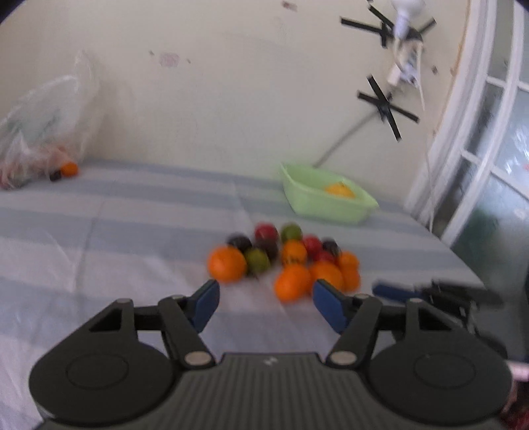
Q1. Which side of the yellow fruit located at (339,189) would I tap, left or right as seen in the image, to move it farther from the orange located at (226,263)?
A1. Left.

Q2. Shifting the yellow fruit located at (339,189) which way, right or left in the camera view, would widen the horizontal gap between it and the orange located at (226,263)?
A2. Right.

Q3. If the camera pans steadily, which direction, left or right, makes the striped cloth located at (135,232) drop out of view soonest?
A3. Right.

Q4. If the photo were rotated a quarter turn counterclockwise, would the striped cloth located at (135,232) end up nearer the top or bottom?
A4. Bottom.

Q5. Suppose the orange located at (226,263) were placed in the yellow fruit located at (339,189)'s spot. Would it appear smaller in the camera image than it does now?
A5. Yes.

